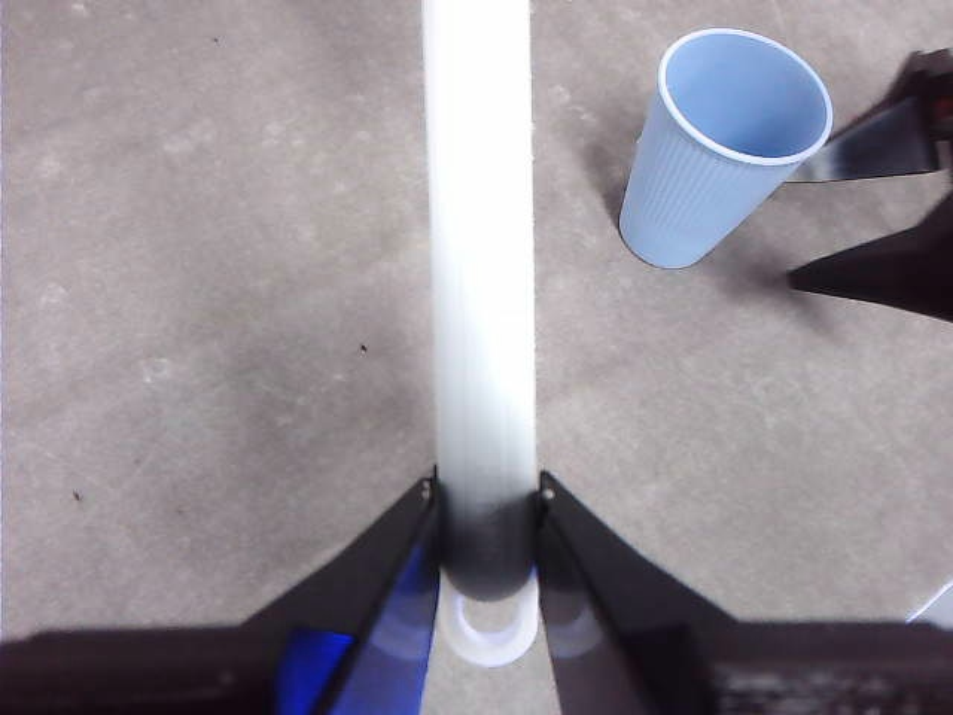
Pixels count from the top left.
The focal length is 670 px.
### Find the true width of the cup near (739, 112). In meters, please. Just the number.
0.075

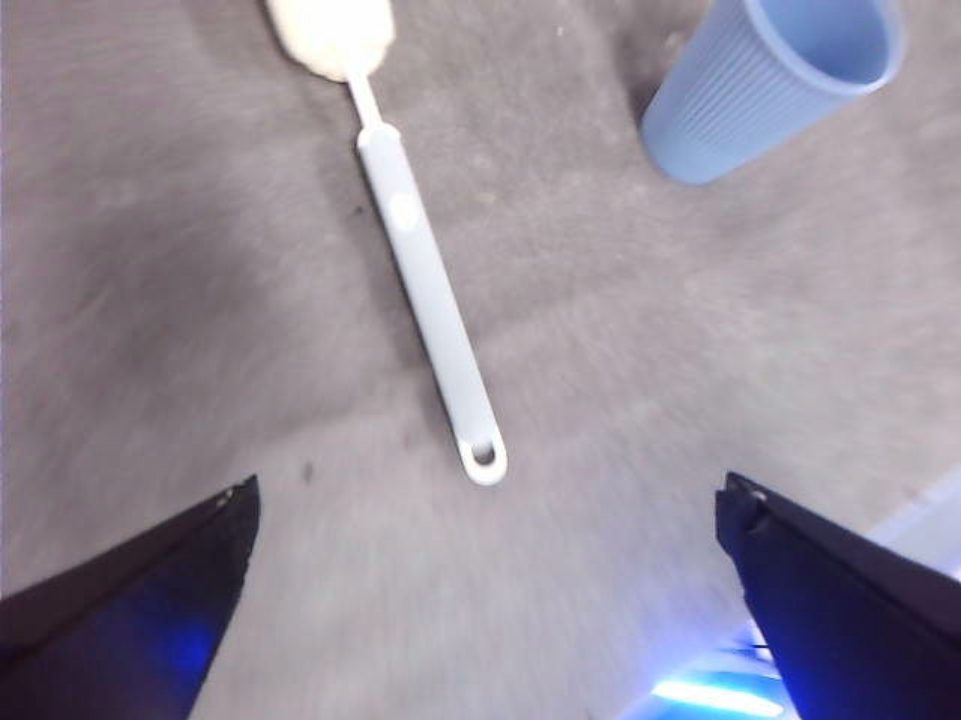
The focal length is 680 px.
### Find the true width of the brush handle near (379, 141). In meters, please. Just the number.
0.019

